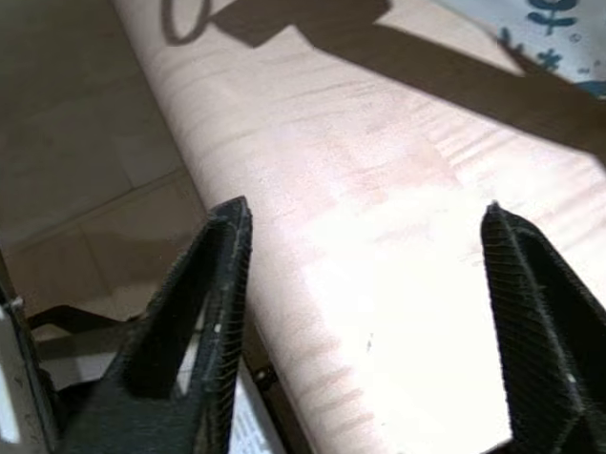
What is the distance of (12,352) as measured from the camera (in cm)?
45.0

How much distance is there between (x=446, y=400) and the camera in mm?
285

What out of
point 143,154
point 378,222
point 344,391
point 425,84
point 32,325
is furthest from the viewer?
point 143,154

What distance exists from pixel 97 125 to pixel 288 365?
1.19 m

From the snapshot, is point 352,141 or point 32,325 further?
point 32,325

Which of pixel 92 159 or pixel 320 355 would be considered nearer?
pixel 320 355

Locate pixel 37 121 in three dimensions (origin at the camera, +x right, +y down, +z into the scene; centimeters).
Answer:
(-60.2, -24.0, 140.1)

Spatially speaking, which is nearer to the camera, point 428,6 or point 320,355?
point 320,355

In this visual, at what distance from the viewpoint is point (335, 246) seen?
0.33 meters

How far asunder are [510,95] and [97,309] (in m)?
0.97

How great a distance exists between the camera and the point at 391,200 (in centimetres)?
33.9

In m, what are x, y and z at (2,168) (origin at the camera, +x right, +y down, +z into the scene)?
(-0.656, -0.128, 1.345)

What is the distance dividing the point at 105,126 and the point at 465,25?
111.8cm

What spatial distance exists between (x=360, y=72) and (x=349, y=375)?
0.19 metres

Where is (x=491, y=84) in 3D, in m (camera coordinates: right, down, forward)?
(0.117, -0.088, 0.376)

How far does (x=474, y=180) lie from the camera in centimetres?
34.3

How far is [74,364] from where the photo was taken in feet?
2.74

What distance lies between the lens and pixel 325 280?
318 millimetres

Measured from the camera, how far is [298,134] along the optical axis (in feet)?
1.19

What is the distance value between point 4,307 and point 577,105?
441mm

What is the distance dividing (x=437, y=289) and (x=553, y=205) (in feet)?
0.27

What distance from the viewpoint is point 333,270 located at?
32.0 cm

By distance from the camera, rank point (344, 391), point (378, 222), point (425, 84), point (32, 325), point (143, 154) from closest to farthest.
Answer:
point (344, 391)
point (378, 222)
point (425, 84)
point (32, 325)
point (143, 154)
